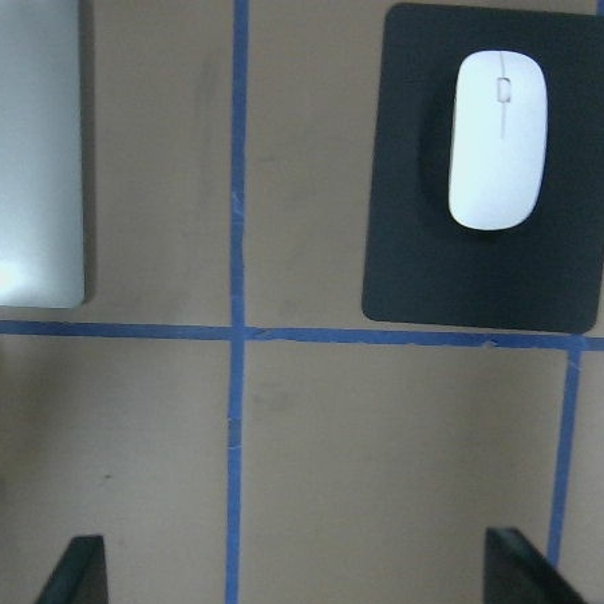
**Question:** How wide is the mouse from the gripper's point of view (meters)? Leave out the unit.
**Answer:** 0.060

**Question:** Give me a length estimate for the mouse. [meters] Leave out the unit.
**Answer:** 0.113

